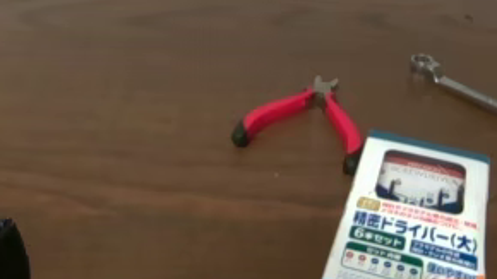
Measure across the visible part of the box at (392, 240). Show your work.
Actual size ≈ 7.4 cm
Opposite edges: (338, 227), (484, 264)
Apparent size = sqrt((484 - 338)^2 + (264 - 227)^2) = 151 px
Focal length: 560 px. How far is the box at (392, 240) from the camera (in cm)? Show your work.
Distance = focal length * actual size / apparent size = 560 * 7.4 / 151 = 27.4 cm
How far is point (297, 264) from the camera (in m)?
0.298
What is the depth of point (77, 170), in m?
0.353
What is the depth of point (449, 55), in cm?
49.6
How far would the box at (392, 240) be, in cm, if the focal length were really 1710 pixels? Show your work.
Distance = focal length * actual size / apparent size = 1710 * 7.4 / 151 = 83.8 cm
